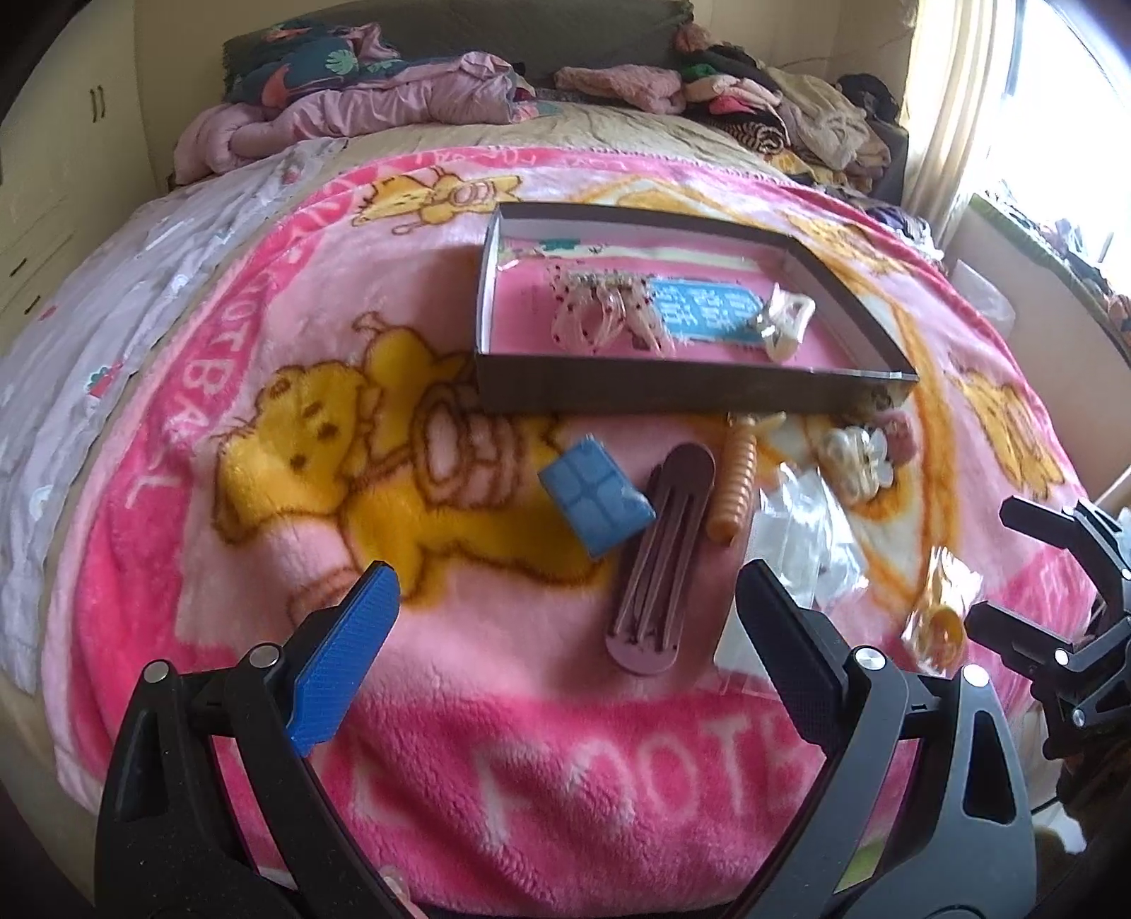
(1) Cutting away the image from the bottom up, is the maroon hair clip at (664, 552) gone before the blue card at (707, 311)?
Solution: Yes.
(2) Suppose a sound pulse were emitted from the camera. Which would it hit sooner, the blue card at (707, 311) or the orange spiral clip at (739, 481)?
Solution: The orange spiral clip.
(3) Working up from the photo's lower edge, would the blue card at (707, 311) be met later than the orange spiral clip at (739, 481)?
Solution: Yes.
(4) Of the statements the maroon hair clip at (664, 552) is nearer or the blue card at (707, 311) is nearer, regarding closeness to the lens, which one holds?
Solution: The maroon hair clip is nearer.
